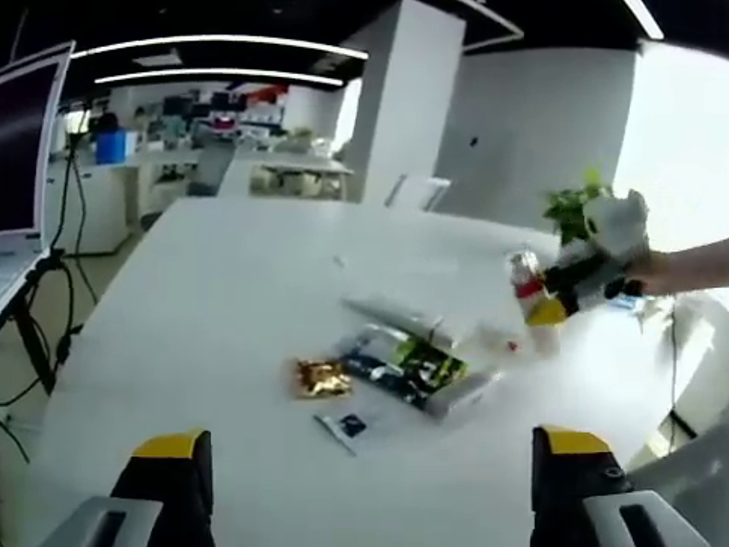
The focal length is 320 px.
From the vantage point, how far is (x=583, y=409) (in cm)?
34.3

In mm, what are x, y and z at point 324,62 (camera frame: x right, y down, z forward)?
(-750, -4076, 5138)

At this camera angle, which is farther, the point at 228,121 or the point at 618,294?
the point at 228,121

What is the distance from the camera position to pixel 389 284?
604mm

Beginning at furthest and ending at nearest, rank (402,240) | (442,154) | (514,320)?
(442,154) → (402,240) → (514,320)

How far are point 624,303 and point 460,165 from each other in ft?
9.19

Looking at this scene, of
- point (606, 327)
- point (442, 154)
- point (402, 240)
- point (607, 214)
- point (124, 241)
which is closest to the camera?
point (607, 214)

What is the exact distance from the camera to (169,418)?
0.24 metres

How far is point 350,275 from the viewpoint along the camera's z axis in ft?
1.99

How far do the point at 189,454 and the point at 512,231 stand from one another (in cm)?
154.3

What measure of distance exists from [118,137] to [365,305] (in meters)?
2.56

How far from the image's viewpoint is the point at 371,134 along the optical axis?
2.66 m

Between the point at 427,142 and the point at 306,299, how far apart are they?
9.012 feet

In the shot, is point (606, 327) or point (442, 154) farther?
point (442, 154)

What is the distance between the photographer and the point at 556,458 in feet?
0.23

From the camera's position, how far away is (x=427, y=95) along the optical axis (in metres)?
2.58

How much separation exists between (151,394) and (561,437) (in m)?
0.35

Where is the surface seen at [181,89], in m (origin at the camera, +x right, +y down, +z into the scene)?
(-3.279, -3.408, 4.379)

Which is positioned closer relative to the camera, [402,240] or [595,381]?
[595,381]

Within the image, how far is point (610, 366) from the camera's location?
0.45m

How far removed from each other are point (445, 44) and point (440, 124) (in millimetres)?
826

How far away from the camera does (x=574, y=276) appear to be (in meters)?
0.34

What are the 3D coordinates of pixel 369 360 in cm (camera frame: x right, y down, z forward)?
(0.7, 10.7, 38.0)
